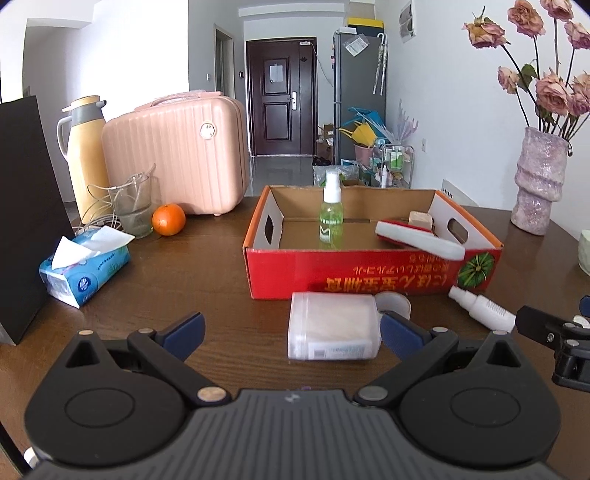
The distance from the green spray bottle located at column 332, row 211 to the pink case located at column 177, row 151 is 318mm.
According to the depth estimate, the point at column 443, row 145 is 1385mm from the camera.
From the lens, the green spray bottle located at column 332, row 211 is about 355mm away.
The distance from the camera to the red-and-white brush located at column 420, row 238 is 281mm.
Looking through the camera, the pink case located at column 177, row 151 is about 465mm away.
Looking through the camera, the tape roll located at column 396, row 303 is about 281mm away.
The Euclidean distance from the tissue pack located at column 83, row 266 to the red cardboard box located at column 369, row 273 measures 376mm.
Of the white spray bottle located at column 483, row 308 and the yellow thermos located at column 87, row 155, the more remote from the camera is the yellow thermos.
